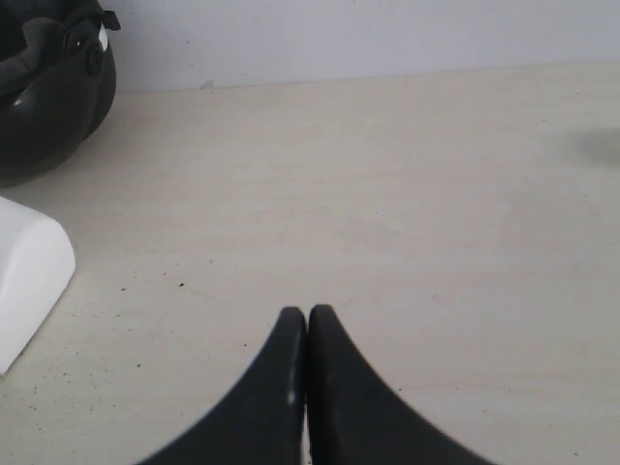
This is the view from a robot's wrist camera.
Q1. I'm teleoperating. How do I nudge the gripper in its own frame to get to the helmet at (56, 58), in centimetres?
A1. 23.1 left; 4.9 up; 37.3 forward

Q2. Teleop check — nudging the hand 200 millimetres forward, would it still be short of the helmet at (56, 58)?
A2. Yes.

